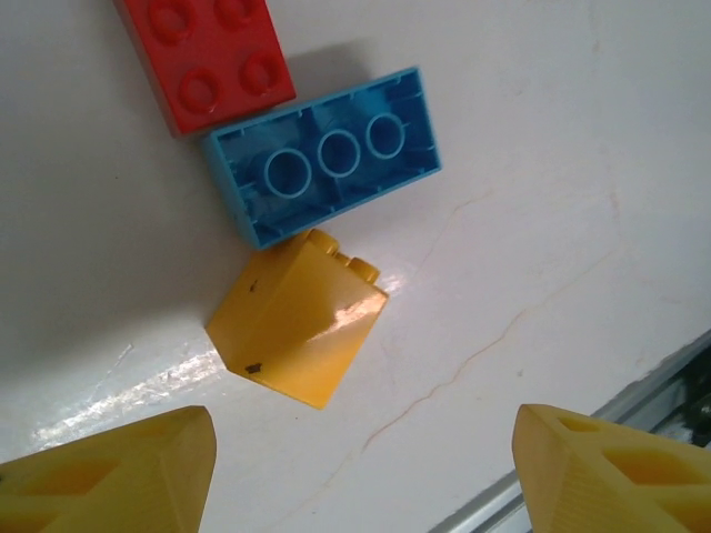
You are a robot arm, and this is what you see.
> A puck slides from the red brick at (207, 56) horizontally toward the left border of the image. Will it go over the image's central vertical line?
no
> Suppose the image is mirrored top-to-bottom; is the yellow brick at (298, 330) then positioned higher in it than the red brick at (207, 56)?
yes
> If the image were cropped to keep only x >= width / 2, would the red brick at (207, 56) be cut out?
yes
